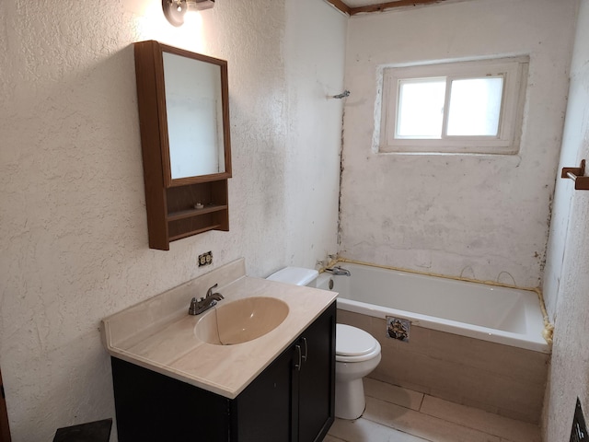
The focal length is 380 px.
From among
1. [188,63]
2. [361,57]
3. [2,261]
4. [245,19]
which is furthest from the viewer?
[361,57]

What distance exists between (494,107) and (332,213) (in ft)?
4.64

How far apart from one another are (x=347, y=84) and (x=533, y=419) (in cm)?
255

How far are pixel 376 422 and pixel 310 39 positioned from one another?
235 cm

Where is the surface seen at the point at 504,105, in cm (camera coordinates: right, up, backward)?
(148, 81, -269)

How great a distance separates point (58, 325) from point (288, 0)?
201 cm

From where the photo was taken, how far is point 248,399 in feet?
3.98

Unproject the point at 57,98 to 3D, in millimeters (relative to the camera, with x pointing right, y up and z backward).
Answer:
(-699, 362, -1129)

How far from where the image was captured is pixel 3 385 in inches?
41.6

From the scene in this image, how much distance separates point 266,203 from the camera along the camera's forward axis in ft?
7.28

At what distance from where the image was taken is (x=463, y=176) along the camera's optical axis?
110 inches

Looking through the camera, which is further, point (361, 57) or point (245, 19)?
point (361, 57)

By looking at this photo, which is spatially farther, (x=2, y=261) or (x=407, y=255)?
(x=407, y=255)

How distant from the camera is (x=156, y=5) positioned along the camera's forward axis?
1406mm

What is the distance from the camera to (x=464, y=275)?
292cm

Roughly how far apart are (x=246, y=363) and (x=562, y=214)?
1991 millimetres

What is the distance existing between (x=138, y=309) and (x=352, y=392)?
1.29m

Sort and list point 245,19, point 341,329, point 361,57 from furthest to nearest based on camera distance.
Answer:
point 361,57
point 341,329
point 245,19

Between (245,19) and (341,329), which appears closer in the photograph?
(245,19)

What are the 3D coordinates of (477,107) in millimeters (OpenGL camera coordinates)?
(1338, 833, -2805)

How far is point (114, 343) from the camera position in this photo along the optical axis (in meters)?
1.35

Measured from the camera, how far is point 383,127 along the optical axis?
122 inches

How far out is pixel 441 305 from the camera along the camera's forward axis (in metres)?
2.95
